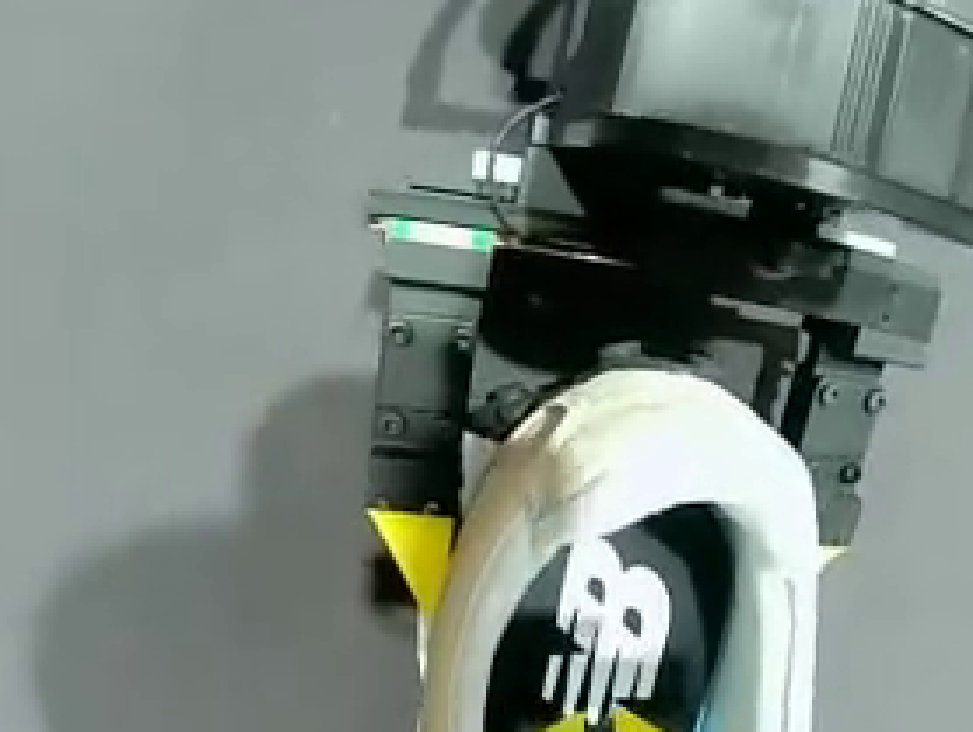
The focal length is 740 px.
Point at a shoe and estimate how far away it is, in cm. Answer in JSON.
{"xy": [635, 555], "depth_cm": 18.4}
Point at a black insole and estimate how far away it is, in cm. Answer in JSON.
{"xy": [621, 625], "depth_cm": 18.4}
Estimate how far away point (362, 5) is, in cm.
21.8
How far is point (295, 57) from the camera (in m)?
0.214
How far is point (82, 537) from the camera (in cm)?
19.7
